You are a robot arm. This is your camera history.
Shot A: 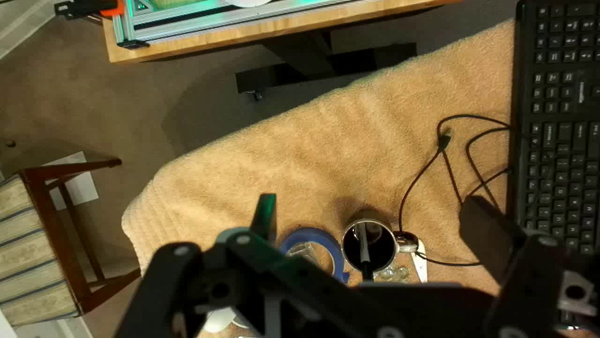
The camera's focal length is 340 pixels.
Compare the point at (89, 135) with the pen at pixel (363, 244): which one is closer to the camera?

The pen at pixel (363, 244).

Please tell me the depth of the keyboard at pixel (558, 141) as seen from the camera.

457 millimetres.

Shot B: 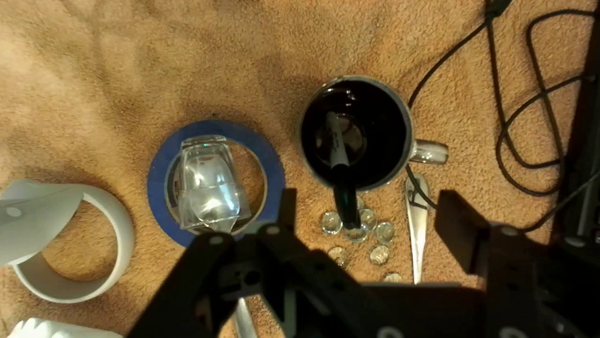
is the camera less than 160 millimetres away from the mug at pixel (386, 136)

No.

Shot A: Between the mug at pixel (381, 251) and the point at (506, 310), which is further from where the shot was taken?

The mug at pixel (381, 251).

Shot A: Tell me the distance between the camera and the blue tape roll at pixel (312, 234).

530 millimetres.

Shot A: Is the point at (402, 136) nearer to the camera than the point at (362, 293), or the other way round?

The point at (362, 293).

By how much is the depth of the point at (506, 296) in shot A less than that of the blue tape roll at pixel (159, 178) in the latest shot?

189 millimetres.

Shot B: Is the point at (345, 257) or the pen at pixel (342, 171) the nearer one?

The pen at pixel (342, 171).

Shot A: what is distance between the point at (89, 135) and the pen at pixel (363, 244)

1475 millimetres.

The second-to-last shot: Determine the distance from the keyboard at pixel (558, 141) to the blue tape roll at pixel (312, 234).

360 millimetres.

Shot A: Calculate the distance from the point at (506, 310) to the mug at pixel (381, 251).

432 millimetres.

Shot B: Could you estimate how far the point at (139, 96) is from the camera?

293 millimetres.

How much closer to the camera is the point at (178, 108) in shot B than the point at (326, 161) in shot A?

241 millimetres.

